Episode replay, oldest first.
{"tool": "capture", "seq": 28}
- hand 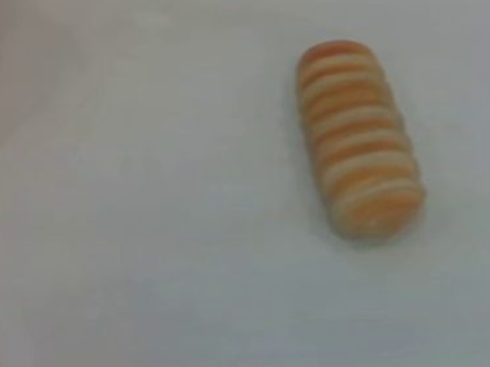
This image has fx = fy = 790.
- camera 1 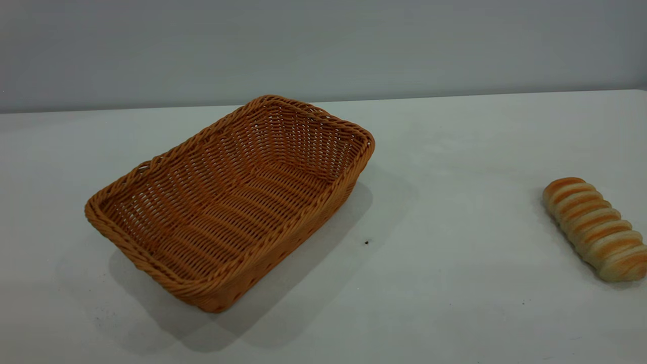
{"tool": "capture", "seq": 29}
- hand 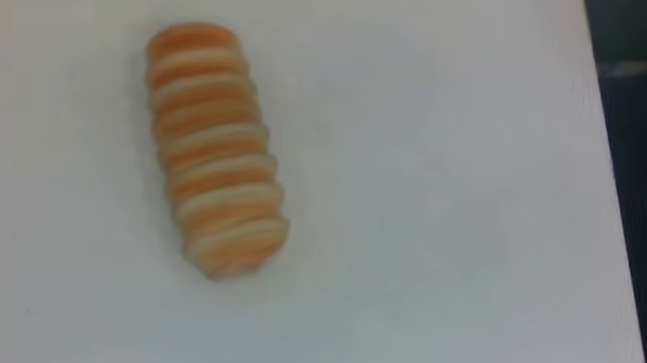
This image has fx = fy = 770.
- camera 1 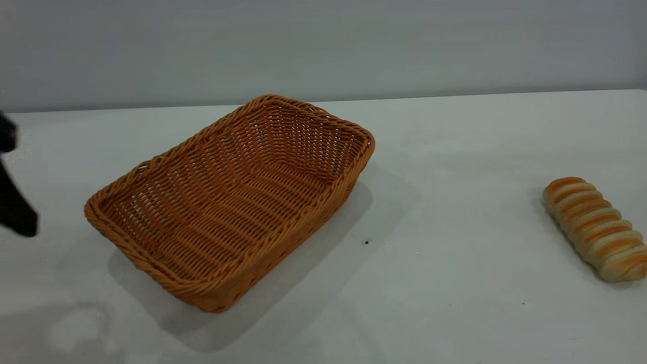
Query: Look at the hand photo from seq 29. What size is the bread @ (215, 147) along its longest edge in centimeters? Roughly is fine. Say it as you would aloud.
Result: fifteen centimetres
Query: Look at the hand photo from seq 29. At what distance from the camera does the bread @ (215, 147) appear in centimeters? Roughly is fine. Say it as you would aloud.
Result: forty-two centimetres
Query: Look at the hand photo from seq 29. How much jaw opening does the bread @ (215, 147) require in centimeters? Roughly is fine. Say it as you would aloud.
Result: six centimetres
